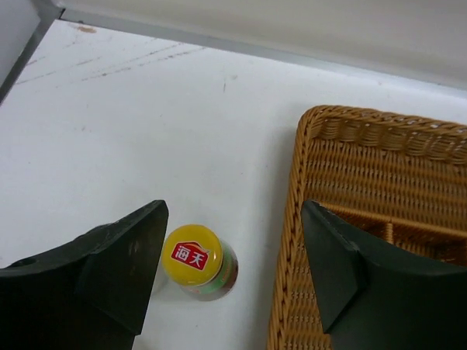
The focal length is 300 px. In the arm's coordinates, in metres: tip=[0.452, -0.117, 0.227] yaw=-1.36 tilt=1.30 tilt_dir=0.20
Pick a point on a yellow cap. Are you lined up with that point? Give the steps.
Yellow cap: at (191, 254)
Spot straight below the gripper: (226, 264)
Offset right in the image: about -0.020 m
Offset up in the image: about -0.019 m (measured parallel to the ground, though from here the point appears above the landing spot)
Image right, in the arm's axes = (cos(yaw), sin(yaw)) = (cos(-1.36), sin(-1.36)) = (0.209, -0.978)
Image up, in the arm's axes = (-sin(yaw), cos(yaw)) = (0.978, 0.209)
Move = offset right * image right + offset up * image up = -0.020 * (0.209, -0.978) + (-0.019) * (0.978, 0.209) = (-0.023, 0.016) m
New position = tip + move = (0.452, -0.117) + (-0.023, 0.016) = (0.429, -0.101) m
Length of the move = sqrt((-0.023)^2 + 0.016^2) = 0.028 m
Lined up (within 0.02 m)? 0.028 >= 0.02, so no
